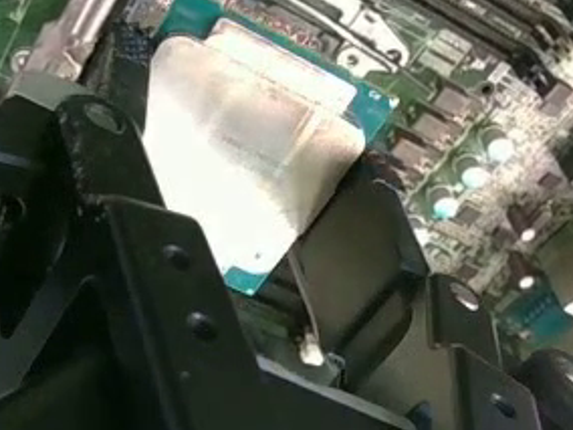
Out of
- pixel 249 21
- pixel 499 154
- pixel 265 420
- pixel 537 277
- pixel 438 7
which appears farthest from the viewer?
pixel 537 277

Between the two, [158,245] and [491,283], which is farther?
[491,283]

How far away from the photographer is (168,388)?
0.227ft

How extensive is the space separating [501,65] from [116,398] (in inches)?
7.81

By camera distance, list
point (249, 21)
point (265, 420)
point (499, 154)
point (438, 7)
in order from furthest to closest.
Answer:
1. point (499, 154)
2. point (438, 7)
3. point (249, 21)
4. point (265, 420)

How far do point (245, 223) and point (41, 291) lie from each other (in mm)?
63

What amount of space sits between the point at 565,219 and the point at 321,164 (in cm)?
16.2

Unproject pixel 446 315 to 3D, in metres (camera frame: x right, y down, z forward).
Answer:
(0.022, 0.014, 0.117)

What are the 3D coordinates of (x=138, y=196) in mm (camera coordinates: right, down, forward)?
(-18, -2, 97)

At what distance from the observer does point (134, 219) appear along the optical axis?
8.7cm

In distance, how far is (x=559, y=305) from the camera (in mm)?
297

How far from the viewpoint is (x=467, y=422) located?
0.09 m

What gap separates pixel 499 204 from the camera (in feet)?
0.92

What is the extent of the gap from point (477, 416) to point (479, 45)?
0.17 meters

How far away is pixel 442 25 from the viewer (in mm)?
235

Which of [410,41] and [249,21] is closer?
[249,21]

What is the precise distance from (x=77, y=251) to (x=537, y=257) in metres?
0.23

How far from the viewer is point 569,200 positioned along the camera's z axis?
11.01 inches

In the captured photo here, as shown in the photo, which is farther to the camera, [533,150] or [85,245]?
[533,150]

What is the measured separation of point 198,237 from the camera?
0.09 m

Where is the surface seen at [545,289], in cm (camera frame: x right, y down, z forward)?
(9.1, 2.6, 30.0)

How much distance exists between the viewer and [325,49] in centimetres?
23.3

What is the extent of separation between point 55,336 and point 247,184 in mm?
65
